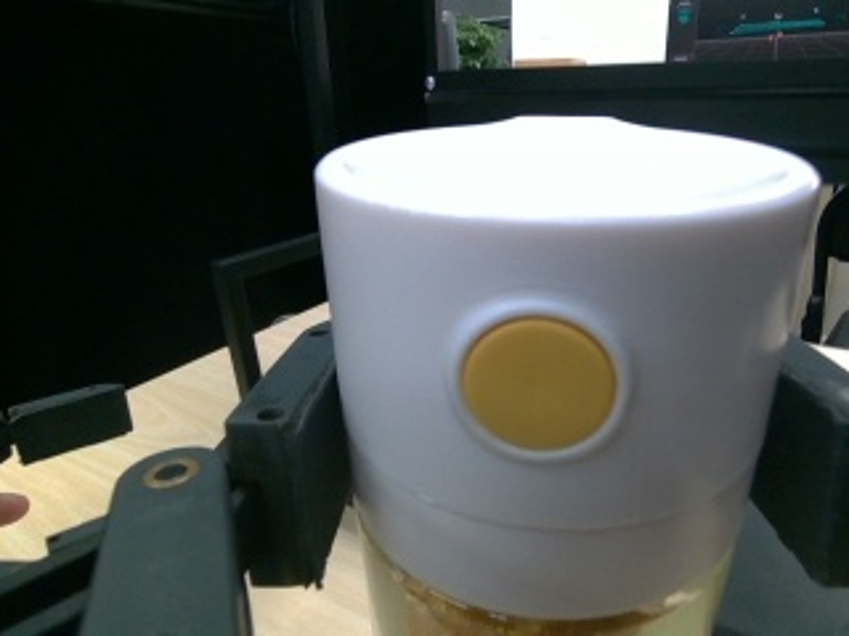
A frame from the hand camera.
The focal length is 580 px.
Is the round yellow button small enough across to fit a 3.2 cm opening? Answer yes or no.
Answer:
Yes
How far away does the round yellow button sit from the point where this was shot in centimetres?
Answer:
The depth is 5.3 cm.
